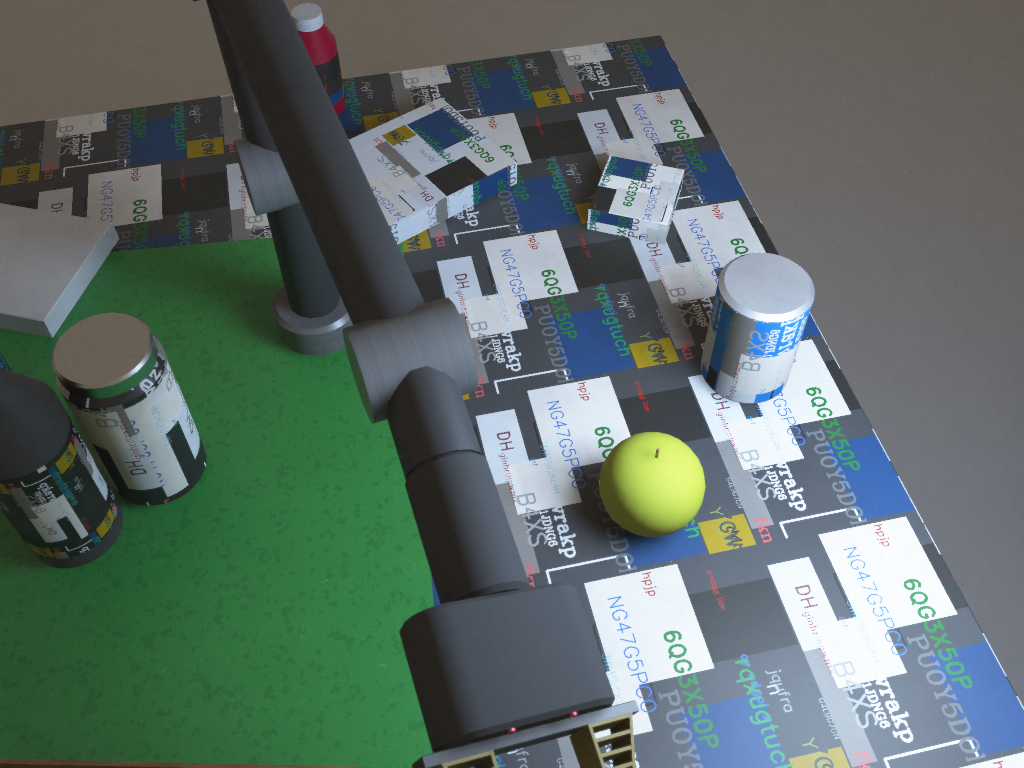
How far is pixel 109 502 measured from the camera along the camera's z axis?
780mm

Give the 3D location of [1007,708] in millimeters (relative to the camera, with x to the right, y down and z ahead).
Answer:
(338, 221, 715)

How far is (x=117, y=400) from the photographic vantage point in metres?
0.71

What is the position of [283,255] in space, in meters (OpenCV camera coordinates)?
(-0.182, -0.102, 0.836)

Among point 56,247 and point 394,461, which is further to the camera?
point 56,247

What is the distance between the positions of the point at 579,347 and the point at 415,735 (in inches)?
14.32

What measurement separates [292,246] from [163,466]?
19.5 centimetres

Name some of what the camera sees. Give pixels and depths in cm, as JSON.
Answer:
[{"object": "jar", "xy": [129, 407], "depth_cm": 71.9}]

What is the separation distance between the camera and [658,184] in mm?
1007

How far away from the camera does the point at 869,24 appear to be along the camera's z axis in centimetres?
260.2

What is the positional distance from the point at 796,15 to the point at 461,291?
201.6 centimetres

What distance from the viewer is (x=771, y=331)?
800mm

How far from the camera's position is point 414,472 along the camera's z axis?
54.6 cm

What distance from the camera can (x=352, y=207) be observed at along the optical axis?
2.002ft

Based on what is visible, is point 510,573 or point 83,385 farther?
point 83,385

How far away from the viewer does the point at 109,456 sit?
0.76 meters

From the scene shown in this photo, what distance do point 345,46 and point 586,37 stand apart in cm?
59.0

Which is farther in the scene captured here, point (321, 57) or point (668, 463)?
point (321, 57)
